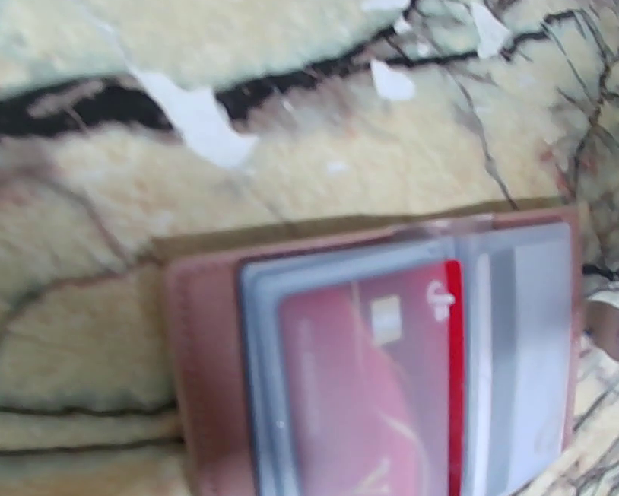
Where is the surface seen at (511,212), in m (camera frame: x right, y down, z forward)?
(0.065, -0.012, 0.156)

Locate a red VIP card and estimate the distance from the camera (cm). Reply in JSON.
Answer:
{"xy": [366, 405], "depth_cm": 11.7}

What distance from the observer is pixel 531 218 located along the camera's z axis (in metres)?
0.157

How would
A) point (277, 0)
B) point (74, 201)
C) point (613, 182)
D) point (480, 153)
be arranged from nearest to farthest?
point (74, 201), point (277, 0), point (480, 153), point (613, 182)

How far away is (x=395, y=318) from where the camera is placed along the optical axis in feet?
0.392

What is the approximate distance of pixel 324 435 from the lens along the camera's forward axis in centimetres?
11.2

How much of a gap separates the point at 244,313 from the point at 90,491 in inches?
2.09

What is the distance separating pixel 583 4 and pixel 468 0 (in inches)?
4.10

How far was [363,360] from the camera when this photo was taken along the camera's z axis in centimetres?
11.5

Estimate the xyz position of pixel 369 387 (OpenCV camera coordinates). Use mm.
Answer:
(14, 33, 117)

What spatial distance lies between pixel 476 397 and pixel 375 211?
0.062 metres

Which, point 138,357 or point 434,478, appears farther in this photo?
point 434,478

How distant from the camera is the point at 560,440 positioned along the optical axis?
17.3 centimetres

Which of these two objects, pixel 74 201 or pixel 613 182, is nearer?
pixel 74 201

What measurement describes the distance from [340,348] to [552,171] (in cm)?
12.2

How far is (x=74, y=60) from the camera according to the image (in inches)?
3.59

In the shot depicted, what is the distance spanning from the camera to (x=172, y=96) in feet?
0.338

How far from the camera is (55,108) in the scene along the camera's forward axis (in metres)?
0.090
